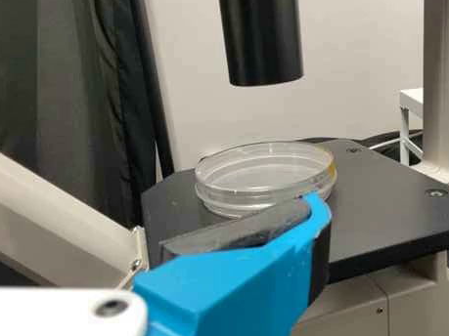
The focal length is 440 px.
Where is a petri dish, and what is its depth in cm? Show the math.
Location: (244, 180)
Opposite edges: (195, 191), (333, 161)
Span in pixels = √((333 − 195)² + (191 − 161)²) = 141 px
Real span ≈ 8.7 cm
Distance = focal length × real span / span in pixels = 440 × 8.7 / 141 = 27.1 cm
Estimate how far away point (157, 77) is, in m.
0.97
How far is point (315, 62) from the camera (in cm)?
97.8
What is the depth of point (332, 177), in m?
0.27
